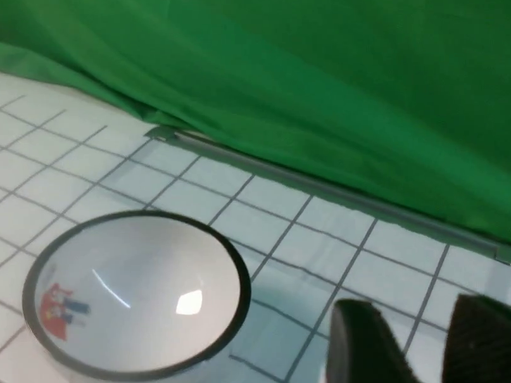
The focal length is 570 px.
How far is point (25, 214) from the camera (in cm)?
41.3
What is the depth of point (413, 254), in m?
0.373
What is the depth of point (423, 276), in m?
0.359
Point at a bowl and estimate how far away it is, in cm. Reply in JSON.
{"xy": [135, 292], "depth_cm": 32.2}
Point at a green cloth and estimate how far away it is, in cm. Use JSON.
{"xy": [385, 69], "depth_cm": 37.7}
